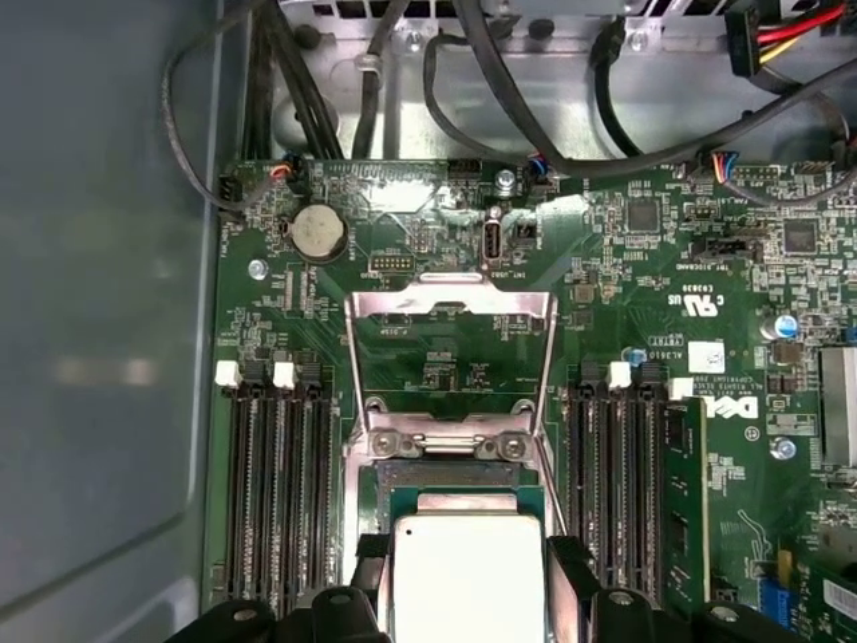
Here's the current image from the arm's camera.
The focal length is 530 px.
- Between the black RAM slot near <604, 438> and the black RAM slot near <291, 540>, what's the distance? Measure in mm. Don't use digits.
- One hundred twenty millimetres.
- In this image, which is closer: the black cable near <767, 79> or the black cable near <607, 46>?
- The black cable near <767, 79>.
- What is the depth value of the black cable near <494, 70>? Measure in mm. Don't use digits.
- One hundred forty-seven millimetres.
